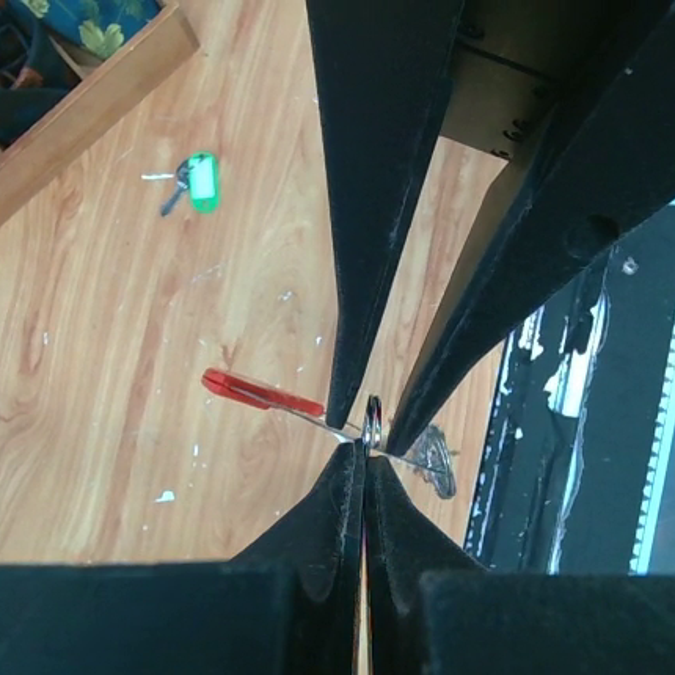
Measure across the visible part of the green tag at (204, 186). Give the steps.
Actual size ≈ 4.8 cm
Opposite edges: (204, 153), (204, 212)
Apparent size = 212 - 153 = 59 px
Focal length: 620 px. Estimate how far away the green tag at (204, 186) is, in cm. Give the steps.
Depth = focal length × actual size / apparent size = 620 × 4.8 / 59 = 50.4 cm
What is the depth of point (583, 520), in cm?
44.4
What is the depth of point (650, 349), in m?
0.45
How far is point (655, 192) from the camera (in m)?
0.09
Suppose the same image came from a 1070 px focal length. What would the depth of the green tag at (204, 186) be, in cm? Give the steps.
Depth = focal length × actual size / apparent size = 1070 × 4.8 / 59 = 87.1 cm
